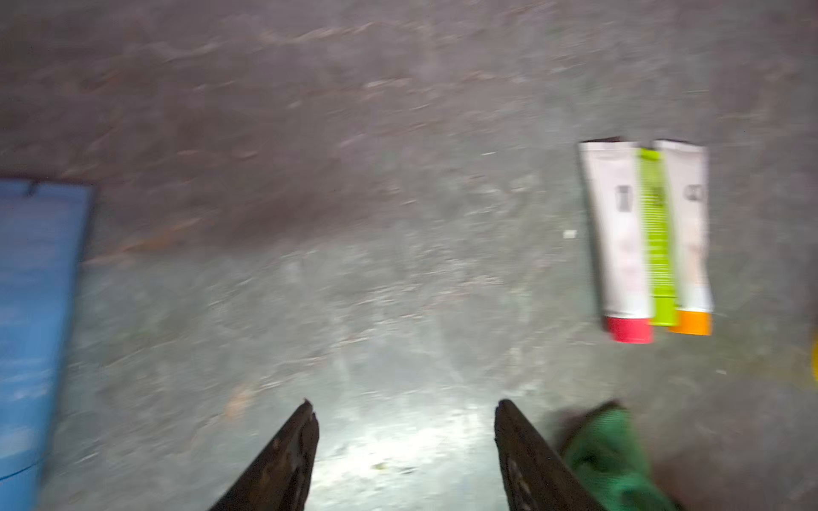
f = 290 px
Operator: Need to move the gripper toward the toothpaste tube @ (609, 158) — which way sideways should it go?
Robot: right
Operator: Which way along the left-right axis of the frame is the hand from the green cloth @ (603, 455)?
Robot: left
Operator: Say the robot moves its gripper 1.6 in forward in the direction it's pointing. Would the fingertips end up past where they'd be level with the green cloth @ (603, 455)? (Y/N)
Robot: N.
